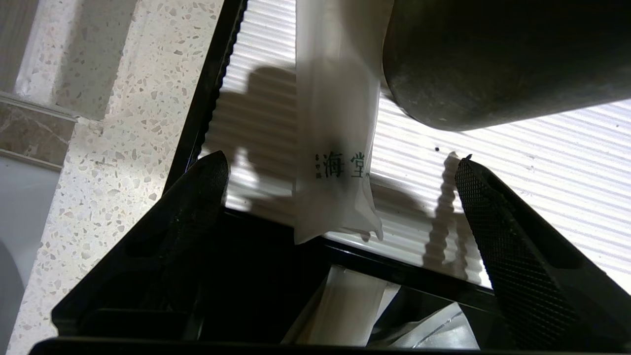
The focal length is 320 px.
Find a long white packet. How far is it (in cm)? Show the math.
Position in the image: (332, 181)
Opposite edges: (298, 122), (375, 122)
Size in the image = 375 − 298 = 77 px
True size ≈ 3.3 cm
Distance from the camera = focal length × true size ÷ size in the image = 320 × 3.3 ÷ 77 = 13.7 cm
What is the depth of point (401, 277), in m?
0.141
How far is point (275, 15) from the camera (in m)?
0.147
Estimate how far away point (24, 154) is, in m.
0.462
